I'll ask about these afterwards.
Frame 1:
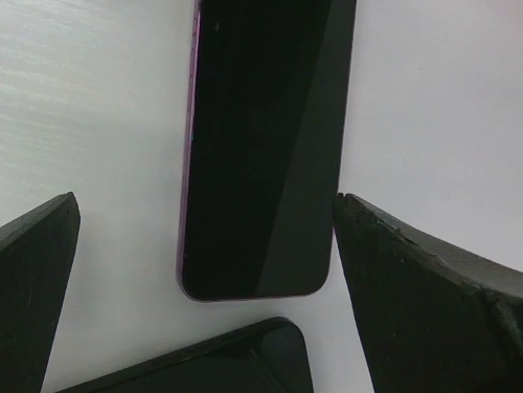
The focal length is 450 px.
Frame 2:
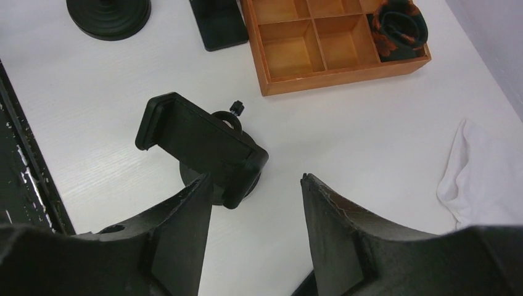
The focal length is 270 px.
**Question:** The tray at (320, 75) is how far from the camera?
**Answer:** The depth is 37.0 cm.

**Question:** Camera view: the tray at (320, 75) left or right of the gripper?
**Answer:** The tray at (320, 75)? right.

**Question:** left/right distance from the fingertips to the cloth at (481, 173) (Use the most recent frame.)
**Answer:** For the cloth at (481, 173): 35.4 cm to the right.

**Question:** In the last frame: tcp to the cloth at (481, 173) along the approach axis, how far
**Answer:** 15.5 cm.

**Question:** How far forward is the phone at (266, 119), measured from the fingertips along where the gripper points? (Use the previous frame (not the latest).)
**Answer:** Looks like 5.0 cm.

